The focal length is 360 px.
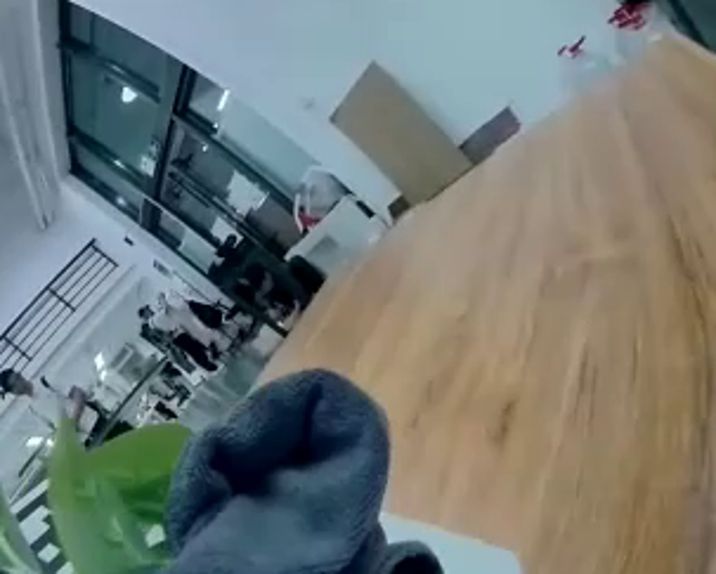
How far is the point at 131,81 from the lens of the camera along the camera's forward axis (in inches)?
153.54

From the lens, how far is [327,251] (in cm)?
347.1

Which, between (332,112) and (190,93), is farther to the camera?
(190,93)

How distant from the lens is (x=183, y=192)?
16.242 feet

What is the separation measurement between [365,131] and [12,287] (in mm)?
6717

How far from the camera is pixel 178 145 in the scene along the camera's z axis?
14.410 ft

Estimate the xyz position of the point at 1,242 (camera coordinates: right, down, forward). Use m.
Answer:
(-6.591, -1.410, 4.833)

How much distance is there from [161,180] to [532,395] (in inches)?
226.41

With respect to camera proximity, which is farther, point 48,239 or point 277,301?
point 48,239

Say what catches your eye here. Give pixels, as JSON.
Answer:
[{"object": "cloth", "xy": [272, 518]}]

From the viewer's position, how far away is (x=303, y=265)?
3.449 m

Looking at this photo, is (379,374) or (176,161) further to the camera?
(176,161)

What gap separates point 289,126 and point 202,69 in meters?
1.050

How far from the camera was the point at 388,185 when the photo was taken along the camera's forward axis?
10.918ft

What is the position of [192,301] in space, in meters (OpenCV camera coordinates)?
(-2.679, 0.142, 5.526)

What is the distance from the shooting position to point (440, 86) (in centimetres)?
266.4

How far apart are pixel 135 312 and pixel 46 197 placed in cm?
297.9

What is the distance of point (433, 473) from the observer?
256 mm
